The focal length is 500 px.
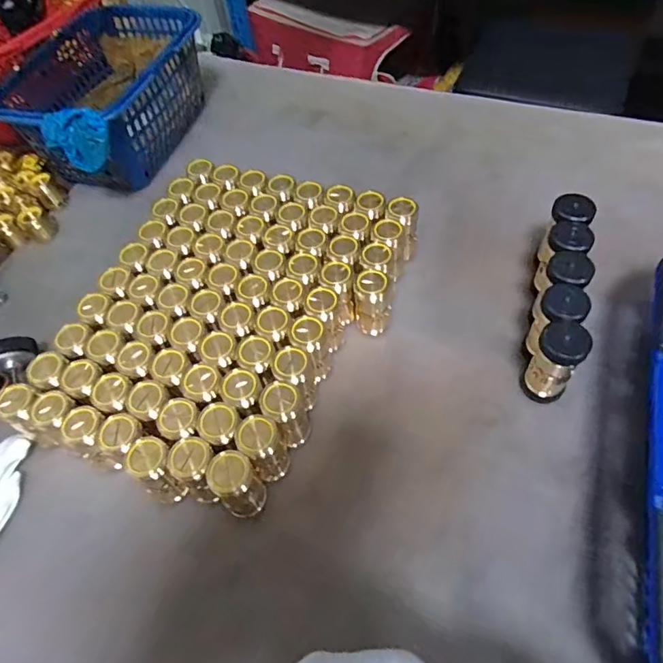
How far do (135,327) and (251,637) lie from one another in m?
0.258

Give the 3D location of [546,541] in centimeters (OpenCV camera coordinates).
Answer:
(15.5, 15.1, 36.2)

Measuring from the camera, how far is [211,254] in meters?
0.469

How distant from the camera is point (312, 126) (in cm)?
64.1

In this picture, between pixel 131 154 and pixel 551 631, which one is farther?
pixel 131 154

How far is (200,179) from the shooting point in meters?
0.529

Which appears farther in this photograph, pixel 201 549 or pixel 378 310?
pixel 378 310

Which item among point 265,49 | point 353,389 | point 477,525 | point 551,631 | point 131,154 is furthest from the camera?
point 265,49

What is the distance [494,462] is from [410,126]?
428 mm

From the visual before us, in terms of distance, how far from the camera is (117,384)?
0.403 metres

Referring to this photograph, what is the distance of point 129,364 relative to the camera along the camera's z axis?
41.0cm

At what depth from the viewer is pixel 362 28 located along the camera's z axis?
52.18 inches

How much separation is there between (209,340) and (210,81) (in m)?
0.473

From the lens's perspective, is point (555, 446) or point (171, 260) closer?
point (555, 446)

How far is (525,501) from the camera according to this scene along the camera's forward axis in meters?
0.379

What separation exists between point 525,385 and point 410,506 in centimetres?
14.4

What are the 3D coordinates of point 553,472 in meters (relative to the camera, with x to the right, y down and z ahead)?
(0.172, 0.109, 0.390)

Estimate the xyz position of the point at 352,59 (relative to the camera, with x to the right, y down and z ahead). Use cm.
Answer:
(5.6, -71.4, 131.8)

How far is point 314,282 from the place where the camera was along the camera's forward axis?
448mm

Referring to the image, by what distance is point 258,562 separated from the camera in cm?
37.5

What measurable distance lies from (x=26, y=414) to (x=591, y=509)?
1.435 feet

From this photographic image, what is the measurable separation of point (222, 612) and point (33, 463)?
205mm

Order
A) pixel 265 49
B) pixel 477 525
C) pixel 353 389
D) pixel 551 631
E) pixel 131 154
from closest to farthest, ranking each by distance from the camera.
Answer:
pixel 551 631 < pixel 477 525 < pixel 353 389 < pixel 131 154 < pixel 265 49
